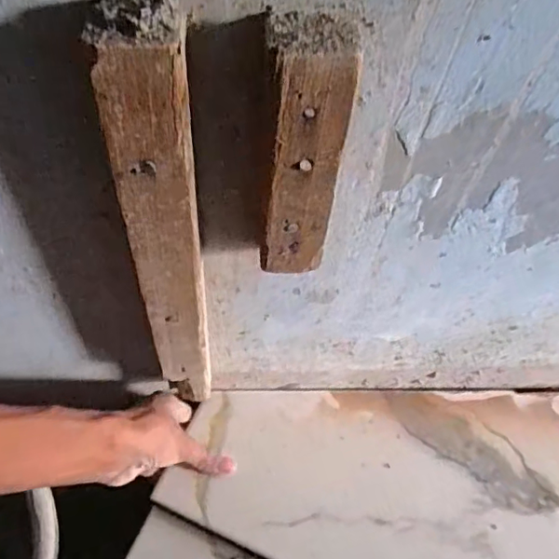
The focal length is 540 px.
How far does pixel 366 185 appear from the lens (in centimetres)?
29.8

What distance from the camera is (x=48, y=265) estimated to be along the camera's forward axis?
346 millimetres

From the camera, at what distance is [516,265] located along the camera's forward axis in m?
0.372

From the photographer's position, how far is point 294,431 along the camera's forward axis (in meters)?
0.515

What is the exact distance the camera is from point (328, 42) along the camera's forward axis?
205 mm

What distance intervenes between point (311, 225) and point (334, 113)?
0.251 ft

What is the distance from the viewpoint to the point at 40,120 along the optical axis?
0.814 feet

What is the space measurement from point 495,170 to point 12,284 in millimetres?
310

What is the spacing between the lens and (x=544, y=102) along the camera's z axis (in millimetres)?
256

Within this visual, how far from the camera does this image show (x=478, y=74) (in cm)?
24.1

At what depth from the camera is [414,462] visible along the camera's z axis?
505 mm

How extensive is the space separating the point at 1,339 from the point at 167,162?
25.8cm

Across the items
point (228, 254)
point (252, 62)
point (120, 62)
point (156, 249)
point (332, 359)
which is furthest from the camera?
point (332, 359)

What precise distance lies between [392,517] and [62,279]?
13.23 inches

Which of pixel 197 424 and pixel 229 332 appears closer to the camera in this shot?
pixel 229 332

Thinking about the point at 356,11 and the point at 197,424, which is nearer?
the point at 356,11

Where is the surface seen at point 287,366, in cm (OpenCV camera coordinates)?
(0.7, 7.8, 49.4)

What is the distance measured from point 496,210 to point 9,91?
264 millimetres

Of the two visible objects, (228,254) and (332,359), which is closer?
(228,254)

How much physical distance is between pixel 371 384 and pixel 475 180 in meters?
0.285

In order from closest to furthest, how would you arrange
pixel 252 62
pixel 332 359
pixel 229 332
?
pixel 252 62
pixel 229 332
pixel 332 359

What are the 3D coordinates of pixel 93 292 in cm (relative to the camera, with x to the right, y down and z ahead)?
(-12.8, 0.8, 37.3)

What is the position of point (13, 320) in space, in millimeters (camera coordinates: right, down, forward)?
(-195, 30, 397)
